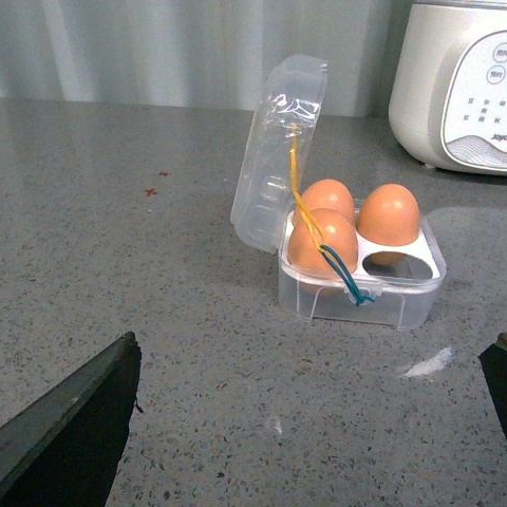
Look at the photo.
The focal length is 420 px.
1. left or right to line up w/ the box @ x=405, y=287?
Right
2. what is distance of the box to the camera
Roughly is fine.
238 mm
